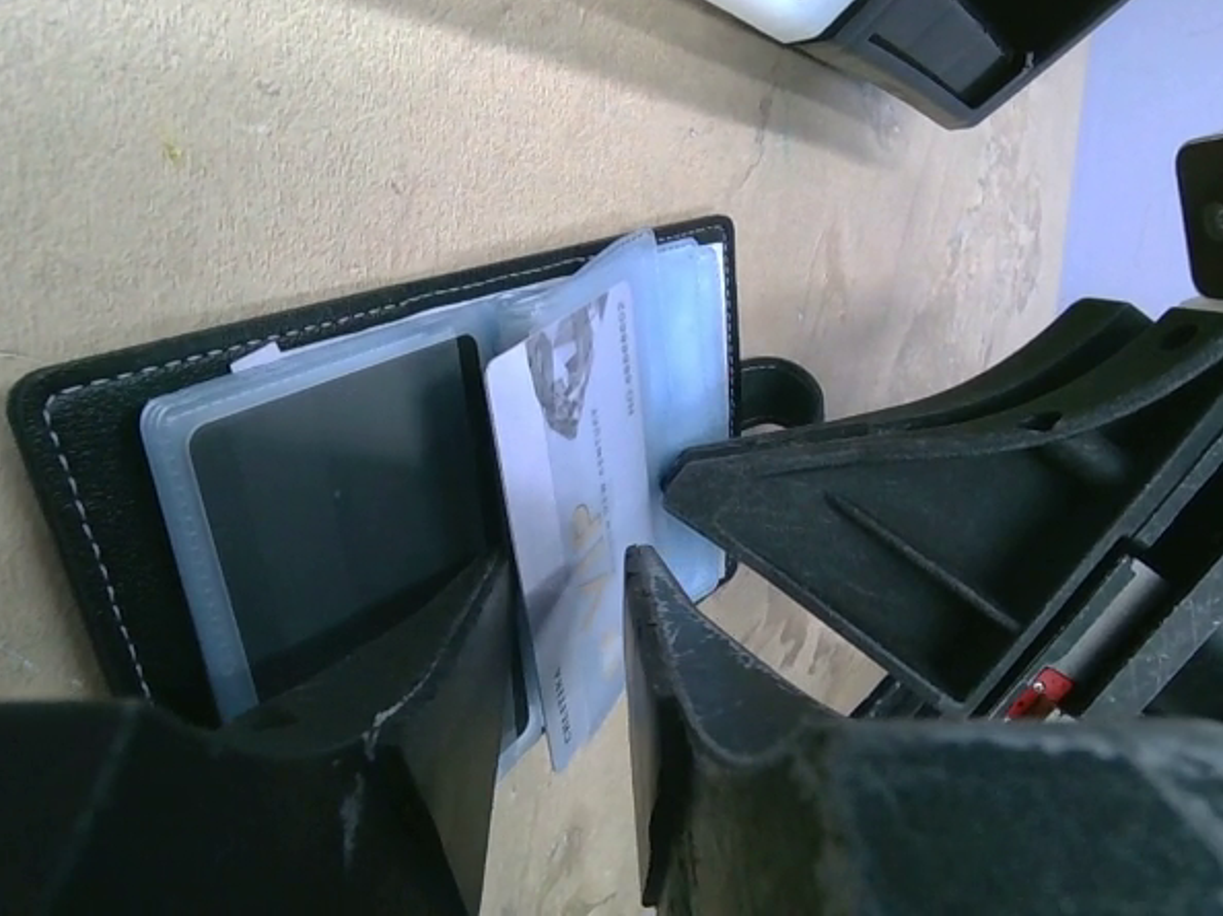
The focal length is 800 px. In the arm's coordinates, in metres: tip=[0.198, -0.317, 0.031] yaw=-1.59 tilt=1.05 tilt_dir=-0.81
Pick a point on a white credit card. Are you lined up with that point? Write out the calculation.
White credit card: pixel (563, 392)
Going straight down, the gripper lands at: (547, 557)
Error right in the picture ≈ 0.004 m
Error up in the picture ≈ 0.031 m
Picture right, in the arm's axes = (cos(yaw), sin(yaw)) = (cos(-1.59), sin(-1.59)) = (-0.019, -1.000)
Picture up, in the arm's axes = (-sin(yaw), cos(yaw)) = (1.000, -0.019)
Move = error right × picture right + error up × picture up = 0.004 × (-0.019, -1.000) + 0.031 × (1.000, -0.019) = (0.031, -0.005) m
Goal = tip + move = (0.198, -0.317) + (0.031, -0.005) = (0.229, -0.322) m
Length of the move = √(0.031² + (-0.005)²) = 0.031 m
Lined up (within 0.02 m)? 0.031 ≥ 0.02, so no
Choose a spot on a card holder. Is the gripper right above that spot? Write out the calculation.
Card holder: pixel (73, 412)
Going straight down, the gripper lands at: (547, 557)
Error right in the picture ≈ -0.072 m
Error up in the picture ≈ 0.035 m
Picture right, in the arm's axes = (cos(yaw), sin(yaw)) = (cos(-1.59), sin(-1.59)) = (-0.019, -1.000)
Picture up, in the arm's axes = (-sin(yaw), cos(yaw)) = (1.000, -0.019)
Move = error right × picture right + error up × picture up = -0.072 × (-0.019, -1.000) + 0.035 × (1.000, -0.019) = (0.036, 0.071) m
Goal = tip + move = (0.198, -0.317) + (0.036, 0.071) = (0.234, -0.246) m
Length of the move = √(0.036² + 0.071²) = 0.080 m
Lined up (within 0.02 m)? 0.080 ≥ 0.02, so no
